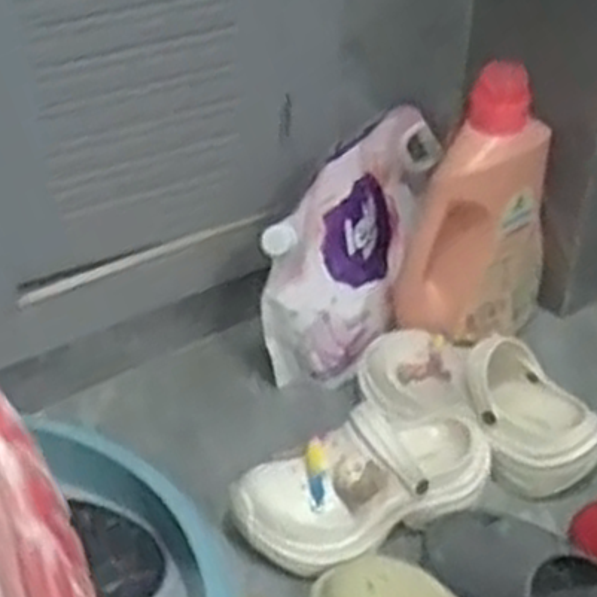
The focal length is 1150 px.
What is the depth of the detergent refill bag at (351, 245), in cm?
125.8
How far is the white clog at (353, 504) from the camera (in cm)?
107.2
